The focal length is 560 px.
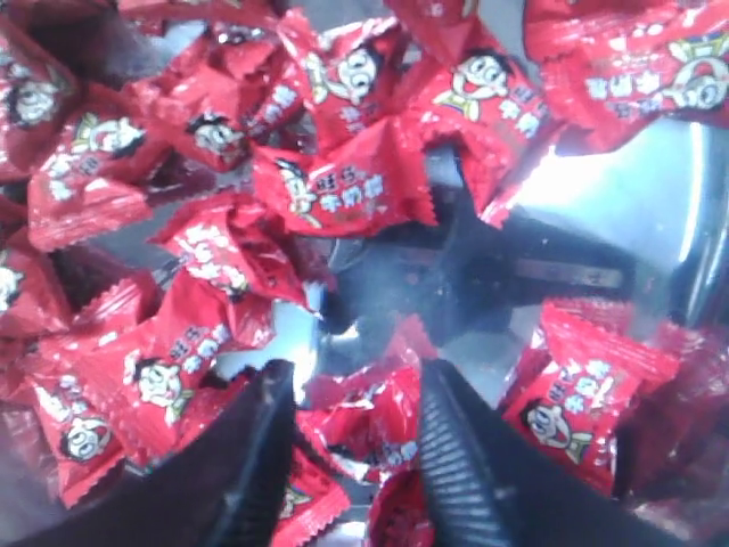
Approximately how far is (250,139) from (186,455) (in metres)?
0.07

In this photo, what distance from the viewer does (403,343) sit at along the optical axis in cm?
14.6

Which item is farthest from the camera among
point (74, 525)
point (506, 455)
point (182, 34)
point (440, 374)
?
point (182, 34)

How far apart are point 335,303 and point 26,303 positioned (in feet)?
0.24

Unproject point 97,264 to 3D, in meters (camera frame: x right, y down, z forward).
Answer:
(-0.071, 0.004, 0.152)

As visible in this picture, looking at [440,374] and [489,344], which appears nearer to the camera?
[440,374]

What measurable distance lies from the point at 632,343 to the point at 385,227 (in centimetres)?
6.2

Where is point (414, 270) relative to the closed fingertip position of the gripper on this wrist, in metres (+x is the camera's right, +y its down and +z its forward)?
(0.013, -0.027, 0.020)

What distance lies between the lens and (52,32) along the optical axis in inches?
5.05

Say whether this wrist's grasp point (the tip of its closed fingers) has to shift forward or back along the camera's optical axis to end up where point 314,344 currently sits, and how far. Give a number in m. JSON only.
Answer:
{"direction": "forward", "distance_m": 0.029}

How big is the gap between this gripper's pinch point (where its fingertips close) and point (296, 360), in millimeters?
36

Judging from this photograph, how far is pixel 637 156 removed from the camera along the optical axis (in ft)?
0.41

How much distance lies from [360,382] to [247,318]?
0.112ft

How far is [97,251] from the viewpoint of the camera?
5.95 inches

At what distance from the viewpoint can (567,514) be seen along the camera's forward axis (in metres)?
0.07

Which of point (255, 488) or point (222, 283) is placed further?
point (222, 283)

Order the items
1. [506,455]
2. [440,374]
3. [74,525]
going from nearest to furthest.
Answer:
[74,525] → [506,455] → [440,374]

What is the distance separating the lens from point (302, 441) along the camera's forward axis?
14.8 cm

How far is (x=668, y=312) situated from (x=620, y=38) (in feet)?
0.21

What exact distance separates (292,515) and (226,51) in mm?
117

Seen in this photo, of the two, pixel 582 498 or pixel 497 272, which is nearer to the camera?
pixel 582 498

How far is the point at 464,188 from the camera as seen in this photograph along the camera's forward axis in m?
0.13

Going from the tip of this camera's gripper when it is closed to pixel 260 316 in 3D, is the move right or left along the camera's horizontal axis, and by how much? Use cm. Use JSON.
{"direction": "left", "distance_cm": 2.4}

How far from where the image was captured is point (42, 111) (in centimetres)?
11.8

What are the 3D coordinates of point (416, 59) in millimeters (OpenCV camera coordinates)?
(11, -38, 112)

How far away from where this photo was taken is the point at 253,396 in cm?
9.8

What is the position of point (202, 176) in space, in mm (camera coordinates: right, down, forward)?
(-41, -19, 143)
